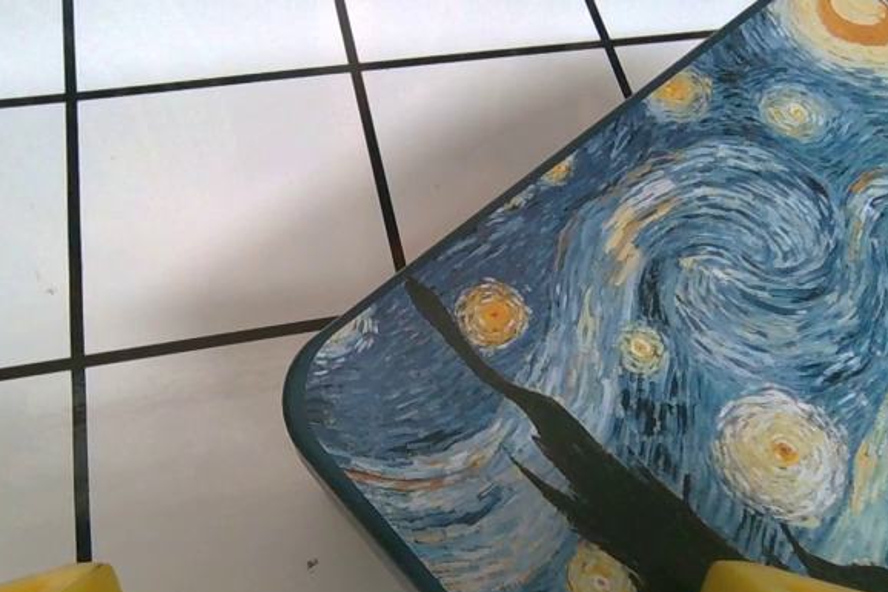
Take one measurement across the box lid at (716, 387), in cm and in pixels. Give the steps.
True size ~ 8.9 cm
Edge pixels: (544, 163), (862, 577)
Size in the image = sqrt((862 - 544)**2 + (577 - 163)**2) = 522 px
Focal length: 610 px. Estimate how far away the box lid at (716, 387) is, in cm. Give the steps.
Distance = focal length * true size / size in the image = 610 * 8.9 / 522 = 10.4 cm
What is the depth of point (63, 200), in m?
0.195
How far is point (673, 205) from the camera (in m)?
0.117
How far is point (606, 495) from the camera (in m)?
0.098
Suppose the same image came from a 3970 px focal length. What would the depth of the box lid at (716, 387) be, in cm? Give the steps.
Distance = focal length * true size / size in the image = 3970 * 8.9 / 522 = 67.7 cm
